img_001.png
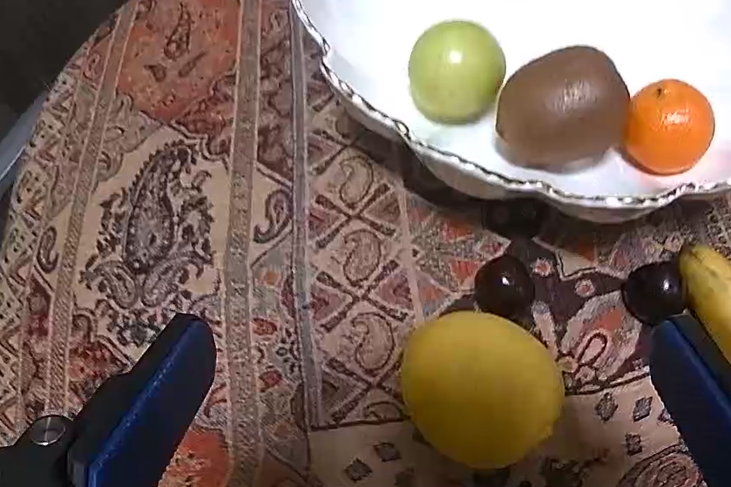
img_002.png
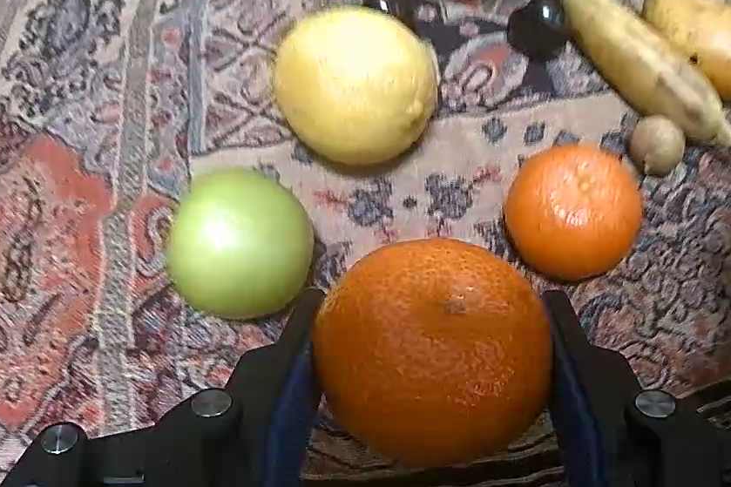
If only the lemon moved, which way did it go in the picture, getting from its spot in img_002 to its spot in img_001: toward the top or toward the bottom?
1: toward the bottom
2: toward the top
1

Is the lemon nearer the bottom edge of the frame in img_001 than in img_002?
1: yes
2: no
1

